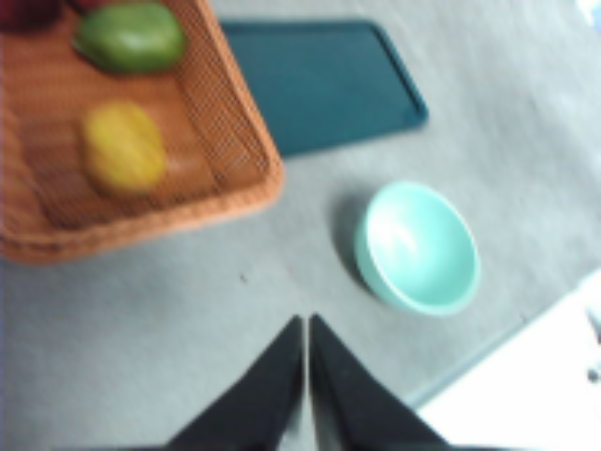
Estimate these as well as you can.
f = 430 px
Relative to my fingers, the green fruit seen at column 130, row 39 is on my left.
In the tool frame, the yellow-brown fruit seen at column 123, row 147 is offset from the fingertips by 12.4 centimeters left, 2.0 centimeters up and 18.2 centimeters forward.
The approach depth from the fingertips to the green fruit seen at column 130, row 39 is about 24.7 centimeters.
